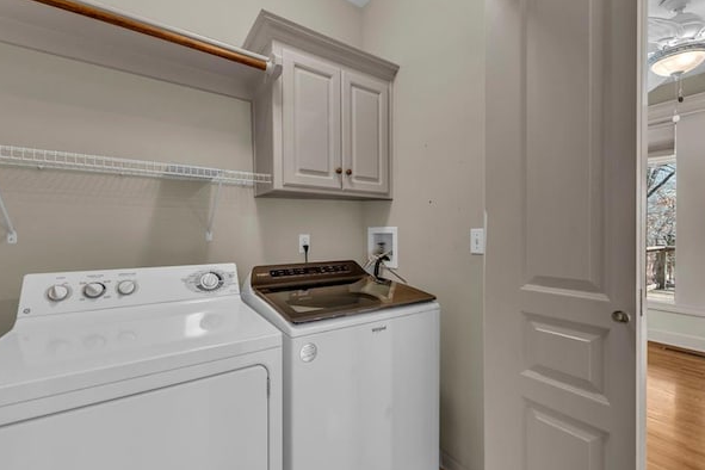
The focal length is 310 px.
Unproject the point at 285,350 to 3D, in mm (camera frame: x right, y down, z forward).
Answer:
(-229, 395, 1080)

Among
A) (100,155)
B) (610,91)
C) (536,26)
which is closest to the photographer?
(610,91)

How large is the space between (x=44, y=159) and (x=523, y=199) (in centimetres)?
192

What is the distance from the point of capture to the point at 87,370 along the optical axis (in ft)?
2.49

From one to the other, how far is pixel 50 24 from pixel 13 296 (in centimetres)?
106

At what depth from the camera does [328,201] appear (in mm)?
2064

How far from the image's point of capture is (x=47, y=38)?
123 cm

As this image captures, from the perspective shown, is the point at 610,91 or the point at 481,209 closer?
the point at 610,91

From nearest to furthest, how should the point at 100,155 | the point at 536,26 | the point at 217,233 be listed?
1. the point at 536,26
2. the point at 100,155
3. the point at 217,233

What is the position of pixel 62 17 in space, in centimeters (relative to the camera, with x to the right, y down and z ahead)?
(-106, -80, 114)

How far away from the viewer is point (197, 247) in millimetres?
1632

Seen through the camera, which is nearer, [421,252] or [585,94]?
[585,94]

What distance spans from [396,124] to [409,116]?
0.11m

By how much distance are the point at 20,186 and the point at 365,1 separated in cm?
221

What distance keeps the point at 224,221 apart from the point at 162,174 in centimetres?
37

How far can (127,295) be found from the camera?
1225 millimetres

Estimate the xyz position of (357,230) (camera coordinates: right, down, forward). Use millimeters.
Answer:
(33, -29, 2205)

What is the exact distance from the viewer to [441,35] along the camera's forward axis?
166 cm

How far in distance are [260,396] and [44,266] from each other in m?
1.08

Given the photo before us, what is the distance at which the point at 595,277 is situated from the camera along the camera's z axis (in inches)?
40.3

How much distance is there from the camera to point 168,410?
85cm

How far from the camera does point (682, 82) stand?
3.37 meters
